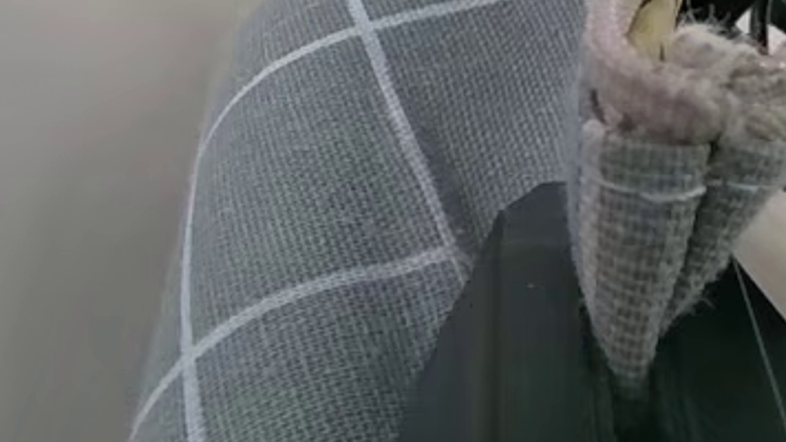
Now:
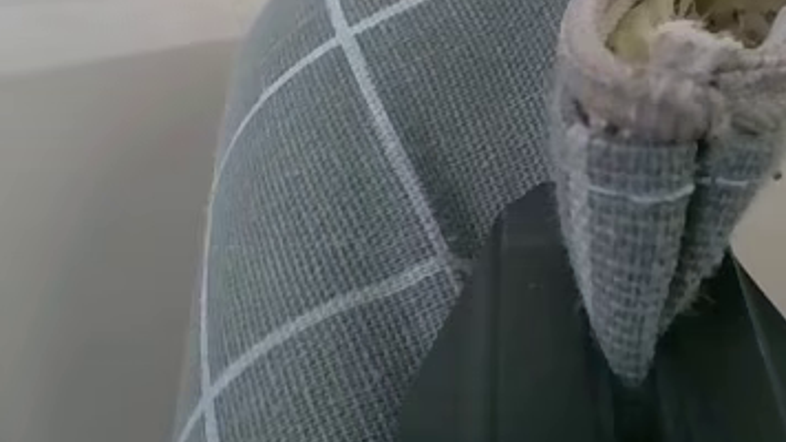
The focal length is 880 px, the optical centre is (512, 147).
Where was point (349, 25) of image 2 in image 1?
moved
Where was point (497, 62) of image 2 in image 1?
moved
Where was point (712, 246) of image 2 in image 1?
on the gripper
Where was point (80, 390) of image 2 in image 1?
out of view
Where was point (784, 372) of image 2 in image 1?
on the gripper
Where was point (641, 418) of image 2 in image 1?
on the gripper
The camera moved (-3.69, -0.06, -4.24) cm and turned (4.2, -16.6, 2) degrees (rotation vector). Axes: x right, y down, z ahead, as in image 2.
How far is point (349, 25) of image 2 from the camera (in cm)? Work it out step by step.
Same point in image 1: it moved, so can't triangulate
Estimated depth ~ 12.0 cm
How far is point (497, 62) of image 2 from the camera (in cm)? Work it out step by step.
Same point in image 1: it moved, so can't triangulate
Estimated depth ~ 11.2 cm
